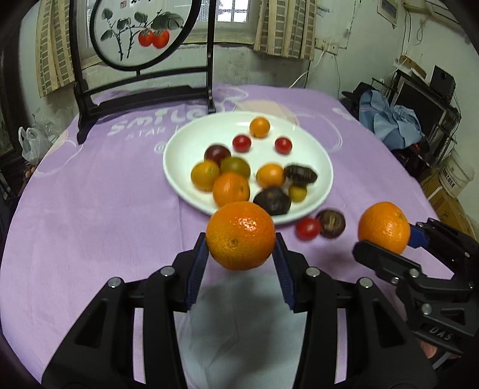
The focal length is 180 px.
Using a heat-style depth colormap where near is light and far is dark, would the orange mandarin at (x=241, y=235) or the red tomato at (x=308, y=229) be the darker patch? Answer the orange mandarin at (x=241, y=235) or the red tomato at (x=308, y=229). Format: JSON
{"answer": "the red tomato"}

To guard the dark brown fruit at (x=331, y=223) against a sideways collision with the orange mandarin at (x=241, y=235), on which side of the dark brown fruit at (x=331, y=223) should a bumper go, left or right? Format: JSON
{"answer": "left"}

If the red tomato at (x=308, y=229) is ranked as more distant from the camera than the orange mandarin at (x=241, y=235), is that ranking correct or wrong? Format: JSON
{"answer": "correct"}

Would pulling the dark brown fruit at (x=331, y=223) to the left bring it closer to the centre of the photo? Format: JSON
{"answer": "yes"}

